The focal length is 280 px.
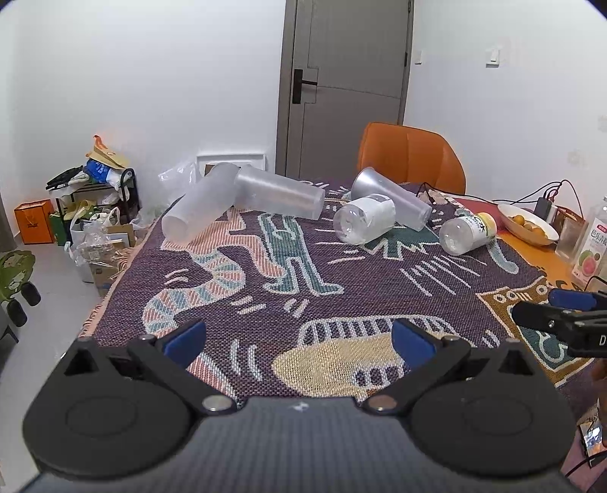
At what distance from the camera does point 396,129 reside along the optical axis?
0.91 metres

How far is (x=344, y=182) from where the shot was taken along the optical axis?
67.8 centimetres

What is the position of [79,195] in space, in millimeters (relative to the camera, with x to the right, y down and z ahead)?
(-1515, -397, 1468)

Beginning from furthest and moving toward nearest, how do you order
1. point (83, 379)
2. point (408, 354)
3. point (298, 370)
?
1. point (298, 370)
2. point (408, 354)
3. point (83, 379)

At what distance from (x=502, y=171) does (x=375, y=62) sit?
1093mm

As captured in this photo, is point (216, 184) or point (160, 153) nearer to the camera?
point (216, 184)

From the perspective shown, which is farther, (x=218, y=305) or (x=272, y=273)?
(x=272, y=273)

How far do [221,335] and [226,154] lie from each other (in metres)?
1.62

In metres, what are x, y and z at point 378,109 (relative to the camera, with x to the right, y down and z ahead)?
(0.517, -0.951, 1.643)

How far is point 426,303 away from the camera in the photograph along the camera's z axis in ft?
1.03

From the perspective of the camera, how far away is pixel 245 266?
1.162 feet

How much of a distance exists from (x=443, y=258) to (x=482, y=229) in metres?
0.09

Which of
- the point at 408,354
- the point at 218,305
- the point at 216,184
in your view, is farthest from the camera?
the point at 216,184

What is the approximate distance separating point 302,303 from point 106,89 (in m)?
1.90

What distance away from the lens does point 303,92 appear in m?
1.52

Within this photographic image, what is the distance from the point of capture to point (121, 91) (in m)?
1.29

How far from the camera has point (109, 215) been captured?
1.33 meters

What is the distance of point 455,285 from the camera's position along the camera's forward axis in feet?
1.14

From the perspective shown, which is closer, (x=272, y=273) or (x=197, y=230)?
(x=272, y=273)

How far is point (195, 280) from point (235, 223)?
0.504ft

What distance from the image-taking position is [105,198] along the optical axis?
58.32 inches

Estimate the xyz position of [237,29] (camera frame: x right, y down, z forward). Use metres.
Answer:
(-0.371, -1.324, 1.248)

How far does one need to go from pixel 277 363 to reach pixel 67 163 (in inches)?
83.85
